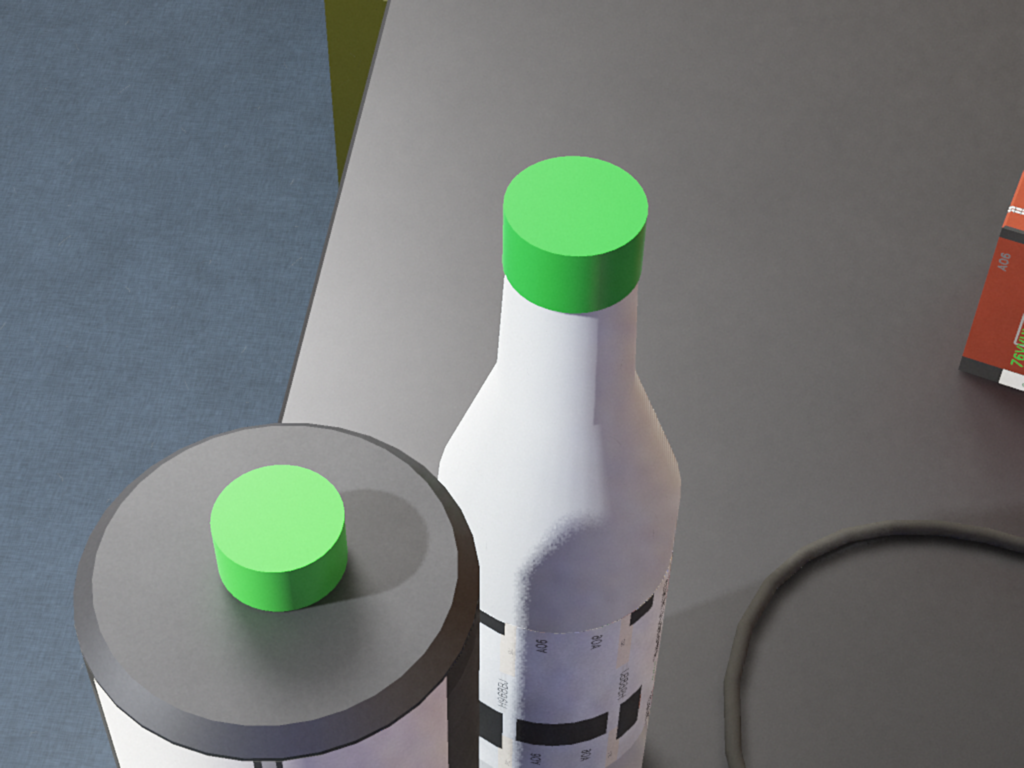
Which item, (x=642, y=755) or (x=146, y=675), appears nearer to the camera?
(x=146, y=675)

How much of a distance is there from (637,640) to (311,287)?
54.55 inches

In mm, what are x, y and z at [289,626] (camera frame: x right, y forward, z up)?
(-39, 317, -43)

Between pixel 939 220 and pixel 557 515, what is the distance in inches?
13.51

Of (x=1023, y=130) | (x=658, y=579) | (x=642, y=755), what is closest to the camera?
(x=658, y=579)

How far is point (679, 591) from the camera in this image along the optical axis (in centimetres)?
58.8

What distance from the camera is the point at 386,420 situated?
0.633 metres

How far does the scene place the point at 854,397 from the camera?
0.643m

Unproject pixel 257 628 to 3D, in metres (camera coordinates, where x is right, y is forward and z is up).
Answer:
(-0.045, 0.316, -0.043)

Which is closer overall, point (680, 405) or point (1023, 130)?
point (680, 405)

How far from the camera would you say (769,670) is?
568 millimetres

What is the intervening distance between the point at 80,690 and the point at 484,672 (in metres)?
1.113

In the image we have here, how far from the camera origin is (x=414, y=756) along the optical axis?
1.062 ft

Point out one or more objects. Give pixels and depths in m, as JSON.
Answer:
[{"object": "bottle", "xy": [567, 481], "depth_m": 0.409}]

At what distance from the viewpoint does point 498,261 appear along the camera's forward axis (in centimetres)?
68.5

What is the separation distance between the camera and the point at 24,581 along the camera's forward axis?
5.168 feet

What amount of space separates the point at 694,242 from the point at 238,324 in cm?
113.8

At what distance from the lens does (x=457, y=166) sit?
72.0 cm
